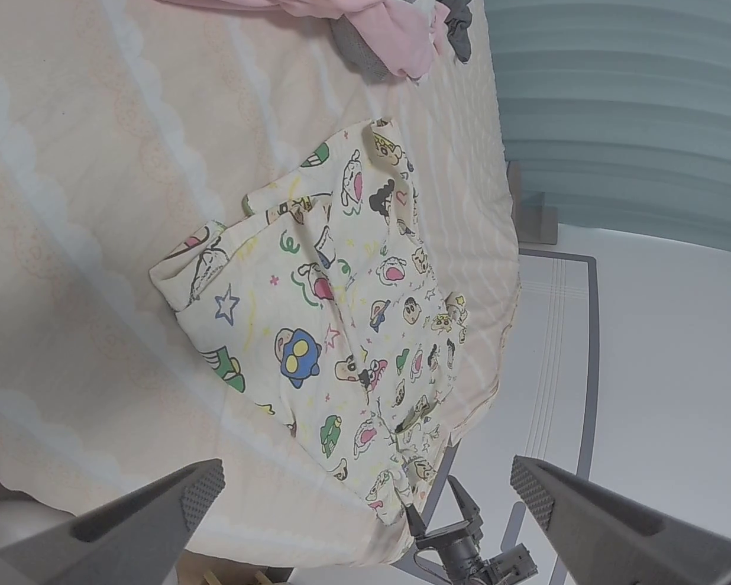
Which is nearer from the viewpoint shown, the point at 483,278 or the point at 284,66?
the point at 284,66

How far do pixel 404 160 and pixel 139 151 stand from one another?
0.240m

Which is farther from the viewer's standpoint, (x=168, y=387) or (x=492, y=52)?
(x=492, y=52)

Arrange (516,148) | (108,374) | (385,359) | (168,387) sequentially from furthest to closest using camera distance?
(516,148)
(385,359)
(168,387)
(108,374)

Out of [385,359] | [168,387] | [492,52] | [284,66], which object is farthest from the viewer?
[492,52]

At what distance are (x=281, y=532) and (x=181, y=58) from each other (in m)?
0.407

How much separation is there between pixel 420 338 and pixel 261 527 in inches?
14.22

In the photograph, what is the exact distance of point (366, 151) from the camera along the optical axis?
1.002 feet

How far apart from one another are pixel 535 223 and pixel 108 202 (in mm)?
1677

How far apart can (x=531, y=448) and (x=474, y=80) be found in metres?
1.086

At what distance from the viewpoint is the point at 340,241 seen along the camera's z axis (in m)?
0.273

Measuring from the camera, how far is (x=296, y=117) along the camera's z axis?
0.729ft

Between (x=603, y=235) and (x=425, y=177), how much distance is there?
153.7 cm

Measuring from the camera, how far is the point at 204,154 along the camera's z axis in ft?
0.546

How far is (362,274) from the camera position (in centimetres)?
32.2

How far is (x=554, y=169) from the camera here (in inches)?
55.62

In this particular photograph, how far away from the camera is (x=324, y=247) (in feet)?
0.828

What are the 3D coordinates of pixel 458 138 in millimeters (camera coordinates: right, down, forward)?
(192, -323, 593)

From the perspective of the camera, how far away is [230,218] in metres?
0.189

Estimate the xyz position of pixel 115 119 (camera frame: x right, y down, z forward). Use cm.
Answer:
(-12.6, -9.0, 11.7)

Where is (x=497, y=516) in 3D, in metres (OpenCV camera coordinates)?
(0.389, 0.650, 0.718)

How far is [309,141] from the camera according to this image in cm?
23.7

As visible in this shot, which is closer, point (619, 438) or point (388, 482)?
point (388, 482)
